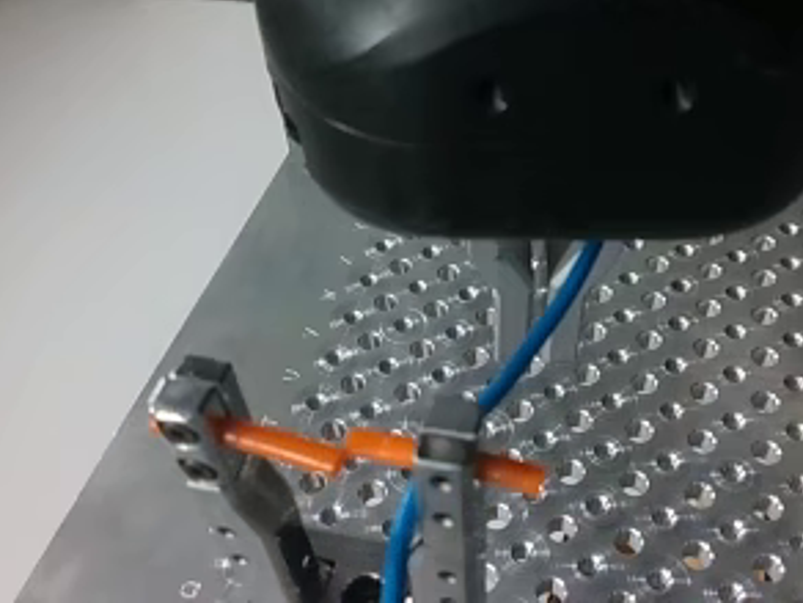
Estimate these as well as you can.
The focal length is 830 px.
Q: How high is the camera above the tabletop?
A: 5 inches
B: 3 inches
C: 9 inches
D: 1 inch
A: C
